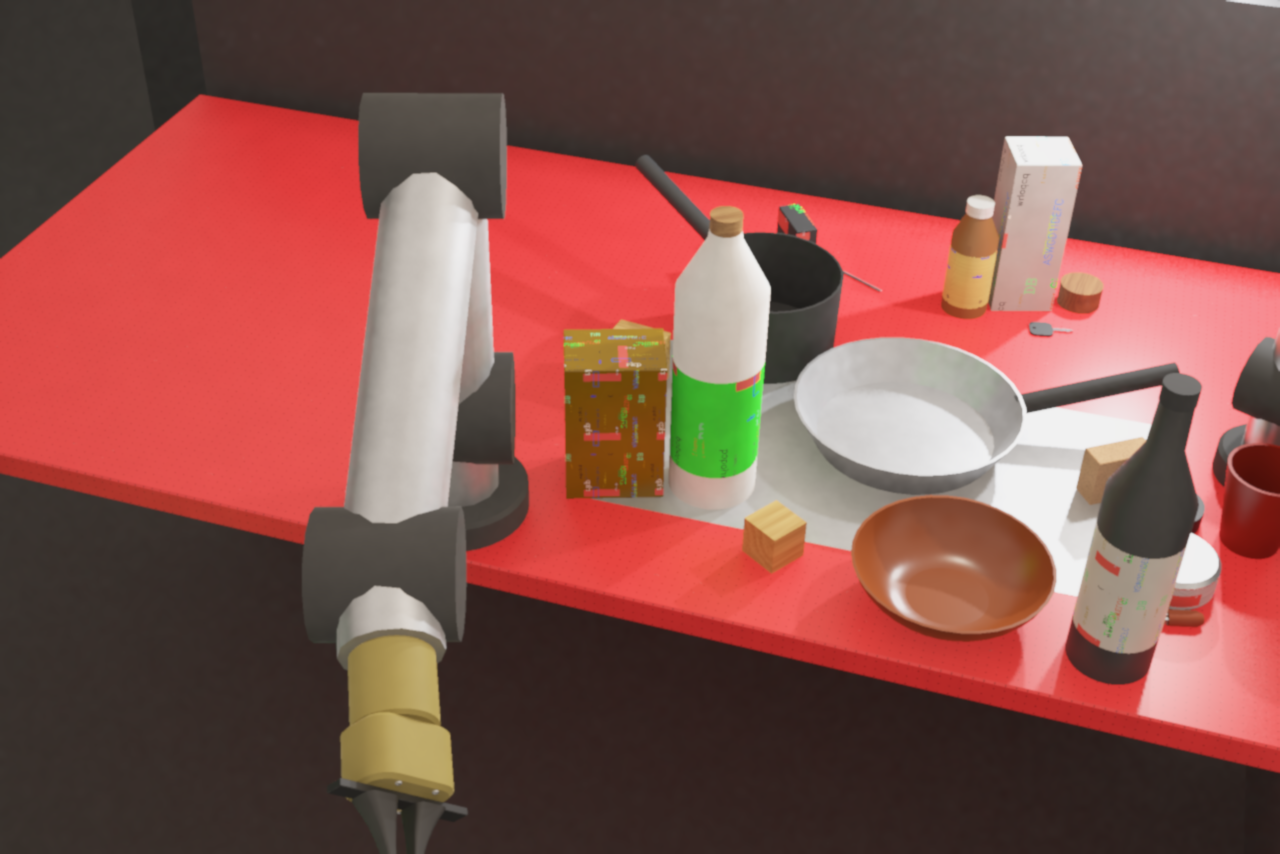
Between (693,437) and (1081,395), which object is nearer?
(693,437)

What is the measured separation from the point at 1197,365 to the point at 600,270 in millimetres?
702

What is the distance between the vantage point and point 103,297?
1.872 m

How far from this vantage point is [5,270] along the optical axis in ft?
6.281

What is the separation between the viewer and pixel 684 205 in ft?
6.083

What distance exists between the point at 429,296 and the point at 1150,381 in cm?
80.5

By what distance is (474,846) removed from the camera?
2.233 m

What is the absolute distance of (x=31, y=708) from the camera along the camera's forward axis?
2422mm

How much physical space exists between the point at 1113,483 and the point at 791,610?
1.051 feet

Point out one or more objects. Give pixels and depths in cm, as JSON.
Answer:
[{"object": "block", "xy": [774, 536], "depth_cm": 149.2}, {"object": "bowl", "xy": [953, 567], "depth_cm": 151.8}]

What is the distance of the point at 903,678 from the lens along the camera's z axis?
4.713ft

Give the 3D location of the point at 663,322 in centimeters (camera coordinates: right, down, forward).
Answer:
(2.7, -12.1, 185.0)

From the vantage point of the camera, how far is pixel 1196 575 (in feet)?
4.821

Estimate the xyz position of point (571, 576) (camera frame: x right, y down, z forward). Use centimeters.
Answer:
(-6.5, 14.1, 150.6)

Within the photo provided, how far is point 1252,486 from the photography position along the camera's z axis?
1.562m

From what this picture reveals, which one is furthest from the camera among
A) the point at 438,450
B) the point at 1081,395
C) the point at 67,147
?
the point at 67,147

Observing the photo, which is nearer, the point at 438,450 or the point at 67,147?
the point at 438,450

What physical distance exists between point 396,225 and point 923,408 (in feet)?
2.214
